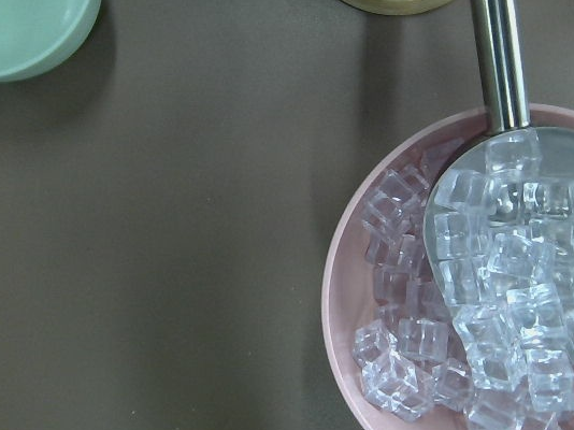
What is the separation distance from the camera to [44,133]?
34.1 cm

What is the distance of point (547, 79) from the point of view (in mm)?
342

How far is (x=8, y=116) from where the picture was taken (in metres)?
0.34

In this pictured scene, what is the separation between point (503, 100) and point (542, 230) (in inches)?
3.01

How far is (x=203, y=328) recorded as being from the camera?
0.34 m

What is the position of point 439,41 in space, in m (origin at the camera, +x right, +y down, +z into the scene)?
(0.105, -0.120, 0.341)

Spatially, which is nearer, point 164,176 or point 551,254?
point 551,254

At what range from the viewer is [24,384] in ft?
1.12

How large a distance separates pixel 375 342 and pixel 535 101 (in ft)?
0.67

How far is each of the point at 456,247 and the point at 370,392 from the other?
0.300 feet

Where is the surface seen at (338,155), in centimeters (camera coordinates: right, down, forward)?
(3.5, -4.1, 34.1)

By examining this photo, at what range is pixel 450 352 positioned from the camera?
11.06 inches

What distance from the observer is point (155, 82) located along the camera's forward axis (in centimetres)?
34.1

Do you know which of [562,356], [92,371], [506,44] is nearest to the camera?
[506,44]

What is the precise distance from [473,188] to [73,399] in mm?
291

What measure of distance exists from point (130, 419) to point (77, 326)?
0.07 metres

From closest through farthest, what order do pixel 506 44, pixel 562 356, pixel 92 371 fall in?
pixel 506 44 < pixel 562 356 < pixel 92 371

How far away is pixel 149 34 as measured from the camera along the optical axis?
1.119 ft

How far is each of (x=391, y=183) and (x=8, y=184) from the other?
25.4cm

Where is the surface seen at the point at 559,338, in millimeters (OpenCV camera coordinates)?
(140, 63, 251)

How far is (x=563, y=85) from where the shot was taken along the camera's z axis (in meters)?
0.34

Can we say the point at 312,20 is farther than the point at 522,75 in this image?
Yes

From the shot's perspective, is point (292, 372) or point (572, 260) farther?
point (292, 372)
